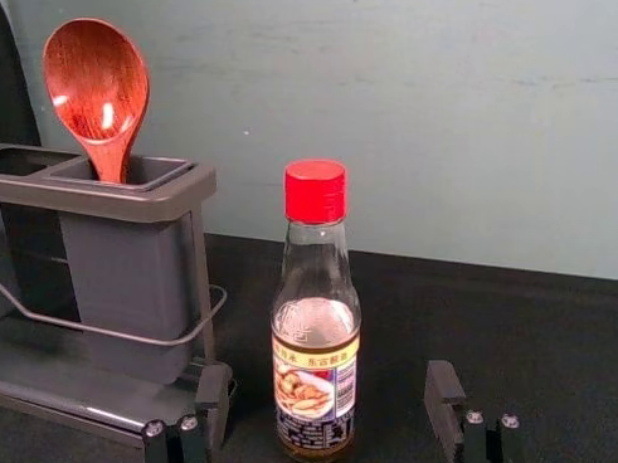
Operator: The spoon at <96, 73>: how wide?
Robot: Around 0.055 m.
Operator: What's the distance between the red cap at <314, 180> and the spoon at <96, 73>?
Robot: Around 0.146 m.
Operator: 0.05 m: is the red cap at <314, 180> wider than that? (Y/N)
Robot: N.
